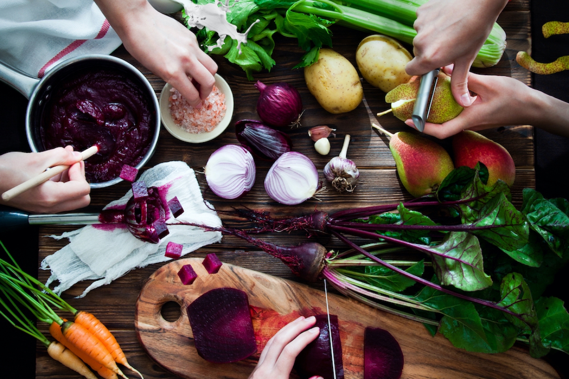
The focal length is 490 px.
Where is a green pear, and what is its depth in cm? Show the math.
Position in the image: (437, 107)
Opposite edges: (386, 99), (462, 108)
Apparent size = √((462 - 386)² + (108 - 99)²) = 77 px
True size ≈ 9.2 cm
Distance = focal length · true size / apparent size = 490 · 9.2 / 77 = 58.5 cm
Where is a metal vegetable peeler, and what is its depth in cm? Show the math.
Position in the image: (424, 99)
Opposite edges: (417, 129), (433, 70)
Apparent size = √((433 - 417)² + (129 - 70)²) = 61 px
True size ≈ 6.9 cm
Distance = focal length · true size / apparent size = 490 · 6.9 / 61 = 55.4 cm
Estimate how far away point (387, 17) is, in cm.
61.4
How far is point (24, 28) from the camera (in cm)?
59.8
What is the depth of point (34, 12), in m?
0.615
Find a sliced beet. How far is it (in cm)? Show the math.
Position in the image: (222, 325)
Opposite edges: (213, 289), (231, 361)
Apparent size = √((231 - 213)² + (361 - 289)²) = 74 px
True size ≈ 9.2 cm
Distance = focal length · true size / apparent size = 490 · 9.2 / 74 = 60.9 cm
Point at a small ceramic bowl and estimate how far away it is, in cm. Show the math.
Position in the image: (196, 136)
Opposite edges: (162, 124), (232, 106)
Apparent size = √((232 - 162)² + (124 - 106)²) = 72 px
True size ≈ 9.2 cm
Distance = focal length · true size / apparent size = 490 · 9.2 / 72 = 62.6 cm
